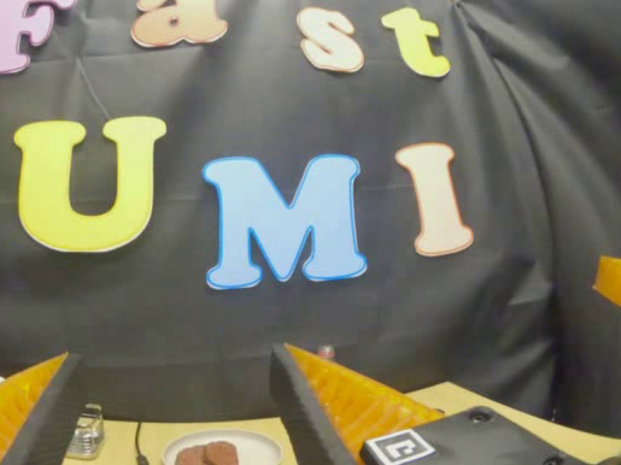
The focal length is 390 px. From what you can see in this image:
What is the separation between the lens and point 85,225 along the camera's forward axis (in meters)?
0.706

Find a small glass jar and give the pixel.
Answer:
(85, 430)

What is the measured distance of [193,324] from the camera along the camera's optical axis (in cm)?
78.4

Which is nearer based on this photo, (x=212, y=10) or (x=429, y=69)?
(x=212, y=10)

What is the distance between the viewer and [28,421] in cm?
7.9

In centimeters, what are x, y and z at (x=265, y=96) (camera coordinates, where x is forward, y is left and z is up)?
(88.7, 9.4, 37.2)

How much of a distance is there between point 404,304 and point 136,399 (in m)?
0.672

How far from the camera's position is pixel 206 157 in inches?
32.31

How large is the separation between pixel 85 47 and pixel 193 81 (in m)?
0.318

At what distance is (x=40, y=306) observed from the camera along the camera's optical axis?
26.09 inches

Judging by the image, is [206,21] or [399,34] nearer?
[206,21]

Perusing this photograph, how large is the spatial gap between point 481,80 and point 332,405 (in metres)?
1.294

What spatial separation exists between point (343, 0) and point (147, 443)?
1451 mm

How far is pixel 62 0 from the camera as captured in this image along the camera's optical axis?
755mm

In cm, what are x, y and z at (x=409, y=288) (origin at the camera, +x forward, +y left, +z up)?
(95.7, -25.9, -16.1)

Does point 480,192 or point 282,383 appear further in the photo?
point 480,192

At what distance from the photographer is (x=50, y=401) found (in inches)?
3.65

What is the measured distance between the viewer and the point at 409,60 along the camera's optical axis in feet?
3.494
